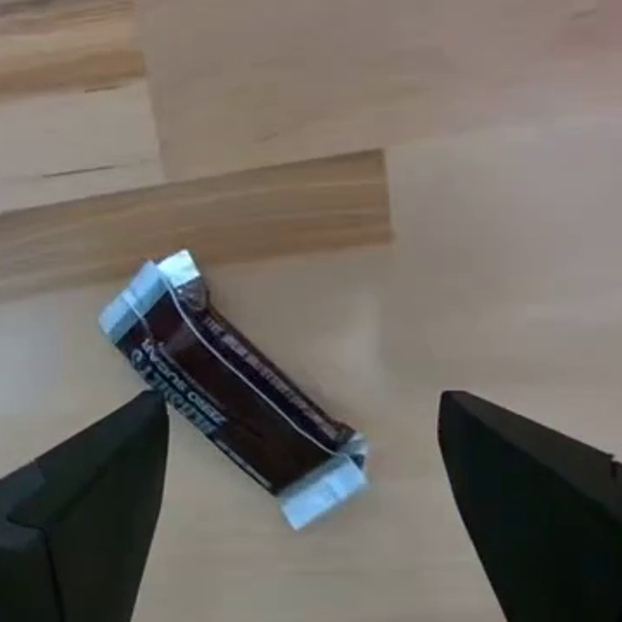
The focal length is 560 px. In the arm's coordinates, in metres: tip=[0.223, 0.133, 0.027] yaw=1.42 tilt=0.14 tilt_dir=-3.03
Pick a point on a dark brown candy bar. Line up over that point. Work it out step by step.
Dark brown candy bar: at (298, 450)
Going straight down, the gripper lands at: (300, 360)
Error right in the picture: about 0.000 m
Error up in the picture: about -0.020 m
Picture right, in the arm's axes = (cos(yaw), sin(yaw)) = (cos(1.42), sin(1.42)) = (0.150, 0.989)
Picture up, in the arm's axes = (-sin(yaw), cos(yaw)) = (-0.989, 0.150)
Move = error right * picture right + error up * picture up = 0.000 * (0.150, 0.989) + (-0.020) * (-0.989, 0.150) = (0.020, -0.003) m
Goal = tip + move = (0.223, 0.133) + (0.020, -0.003) = (0.243, 0.130) m
Length of the move = sqrt(0.020^2 + (-0.003)^2) = 0.02022 m
Lined up already (within 0.02 m)? 0.02022 >= 0.02, so no
